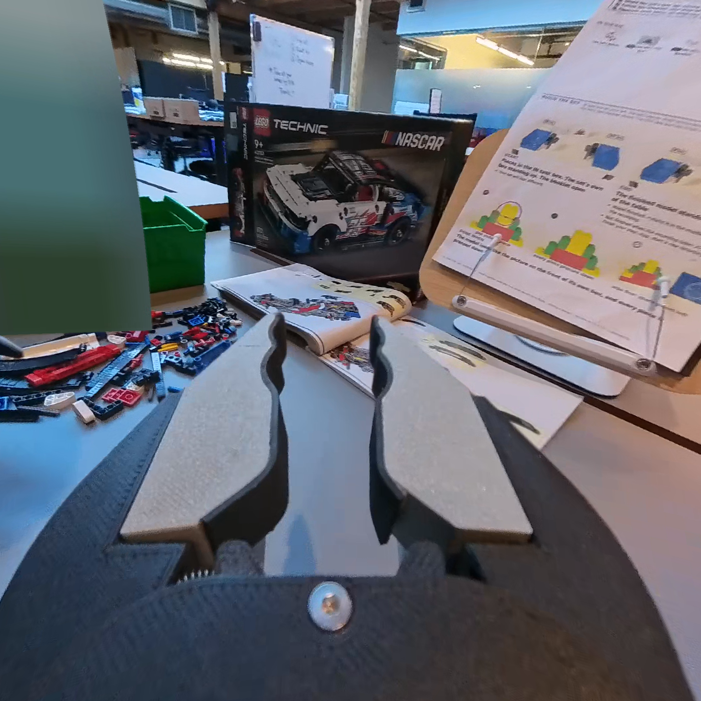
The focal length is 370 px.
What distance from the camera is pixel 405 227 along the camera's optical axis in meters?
0.580

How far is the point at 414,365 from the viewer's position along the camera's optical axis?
0.349 ft

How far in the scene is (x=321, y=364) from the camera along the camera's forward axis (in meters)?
0.449

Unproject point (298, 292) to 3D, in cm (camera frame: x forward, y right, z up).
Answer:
(58.8, -8.8, 9.3)

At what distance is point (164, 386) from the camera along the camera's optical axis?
0.381 metres

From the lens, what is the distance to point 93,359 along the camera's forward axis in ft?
1.272

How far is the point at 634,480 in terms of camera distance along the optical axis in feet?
1.157

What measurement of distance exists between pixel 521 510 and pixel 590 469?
14.00 inches

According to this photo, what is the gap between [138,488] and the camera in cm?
6.7

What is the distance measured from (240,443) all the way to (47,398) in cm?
37.1

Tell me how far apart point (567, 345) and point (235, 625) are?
452 millimetres

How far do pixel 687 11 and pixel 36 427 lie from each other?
0.816m

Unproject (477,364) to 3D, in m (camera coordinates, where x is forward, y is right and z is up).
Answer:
(0.484, 0.161, -0.018)

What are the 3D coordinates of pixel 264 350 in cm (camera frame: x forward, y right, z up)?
(11.0, -2.7, 0.0)

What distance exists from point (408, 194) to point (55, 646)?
59.2 centimetres

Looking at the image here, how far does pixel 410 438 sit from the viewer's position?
82 mm

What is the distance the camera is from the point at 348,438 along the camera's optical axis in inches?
13.86

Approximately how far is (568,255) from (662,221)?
8.5cm
